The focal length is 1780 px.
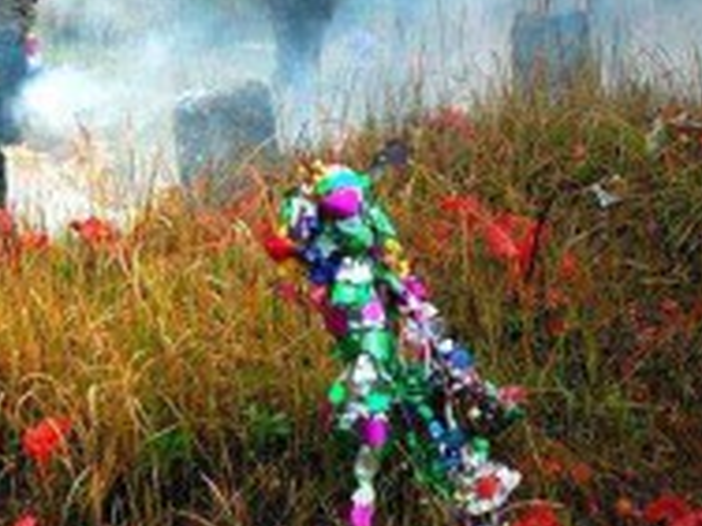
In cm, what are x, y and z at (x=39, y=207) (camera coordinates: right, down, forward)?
(-121, -22, 687)

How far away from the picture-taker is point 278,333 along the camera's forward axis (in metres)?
5.25

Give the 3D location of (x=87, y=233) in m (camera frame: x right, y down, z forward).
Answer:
(-0.93, -0.11, 6.27)

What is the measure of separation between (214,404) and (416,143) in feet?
10.2

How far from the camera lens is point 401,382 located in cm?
436

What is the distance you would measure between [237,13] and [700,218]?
11335mm

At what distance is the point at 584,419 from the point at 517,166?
2.18m

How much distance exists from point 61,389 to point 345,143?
3.40 meters

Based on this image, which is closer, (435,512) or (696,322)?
(435,512)

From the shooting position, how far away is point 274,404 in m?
4.88

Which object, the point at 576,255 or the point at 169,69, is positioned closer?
the point at 576,255

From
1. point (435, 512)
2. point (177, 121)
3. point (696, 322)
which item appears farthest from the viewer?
point (177, 121)

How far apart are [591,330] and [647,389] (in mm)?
274

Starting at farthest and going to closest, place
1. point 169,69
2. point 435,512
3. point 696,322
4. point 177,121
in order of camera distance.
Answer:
point 169,69 → point 177,121 → point 696,322 → point 435,512

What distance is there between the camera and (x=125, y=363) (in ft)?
16.3

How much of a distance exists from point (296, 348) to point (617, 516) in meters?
1.00

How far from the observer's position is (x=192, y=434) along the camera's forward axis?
15.6 ft

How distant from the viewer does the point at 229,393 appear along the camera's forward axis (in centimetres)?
489

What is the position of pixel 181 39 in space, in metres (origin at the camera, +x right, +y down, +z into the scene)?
(-1.63, -2.15, 16.99)

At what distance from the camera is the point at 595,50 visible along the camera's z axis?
9.30m

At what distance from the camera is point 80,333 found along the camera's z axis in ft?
16.9

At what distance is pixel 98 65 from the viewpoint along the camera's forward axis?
51.8ft

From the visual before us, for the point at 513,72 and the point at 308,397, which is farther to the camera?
the point at 513,72
